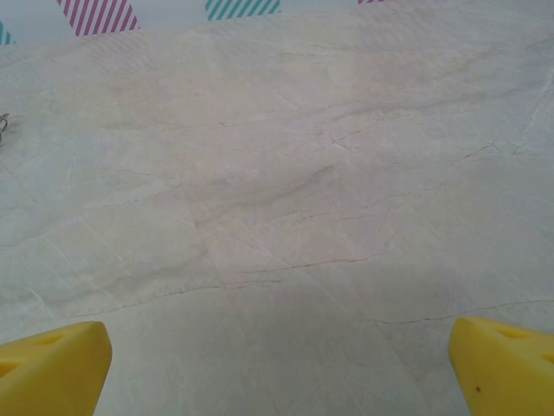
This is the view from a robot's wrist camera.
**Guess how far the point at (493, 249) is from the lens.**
Around 171 millimeters

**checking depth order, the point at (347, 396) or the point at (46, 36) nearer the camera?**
The point at (347, 396)

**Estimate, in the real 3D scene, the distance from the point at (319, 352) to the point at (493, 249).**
Around 103 millimeters

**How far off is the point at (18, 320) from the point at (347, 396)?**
Around 173 millimeters

